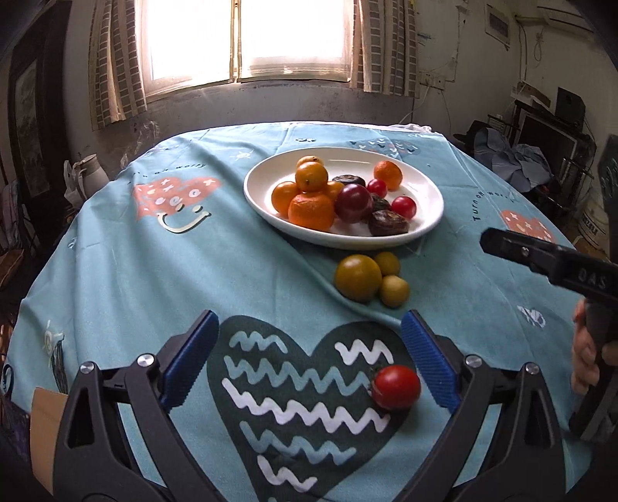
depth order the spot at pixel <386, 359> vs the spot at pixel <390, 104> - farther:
the spot at pixel <390, 104>
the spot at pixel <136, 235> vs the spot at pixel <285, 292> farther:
the spot at pixel <136, 235>
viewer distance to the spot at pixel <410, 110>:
104.9 centimeters
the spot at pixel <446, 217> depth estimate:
28.3 centimeters
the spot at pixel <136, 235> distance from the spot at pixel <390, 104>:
125.0 centimeters
